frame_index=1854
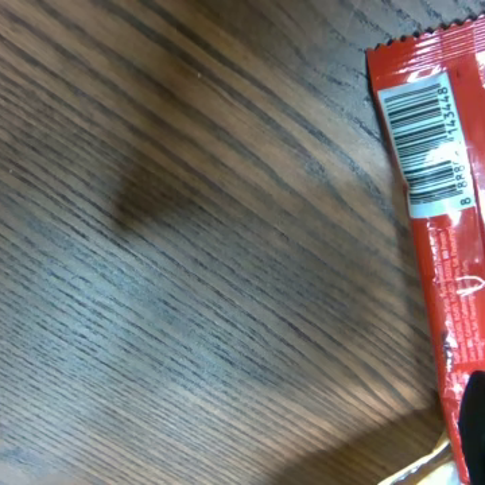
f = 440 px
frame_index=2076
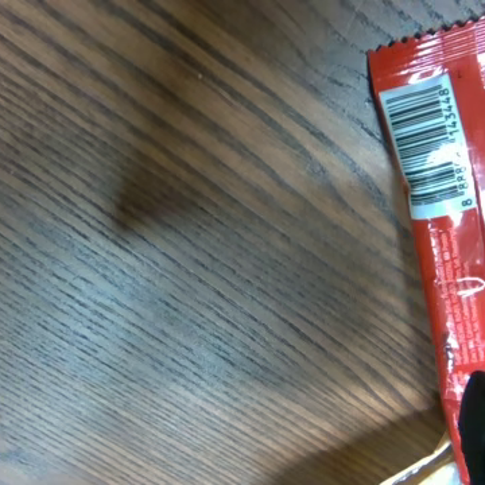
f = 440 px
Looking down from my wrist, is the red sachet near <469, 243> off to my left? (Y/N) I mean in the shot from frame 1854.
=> N
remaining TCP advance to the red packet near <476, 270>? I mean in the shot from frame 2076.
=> 30 mm
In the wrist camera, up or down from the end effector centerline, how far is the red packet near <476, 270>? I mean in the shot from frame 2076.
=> up: 15 mm
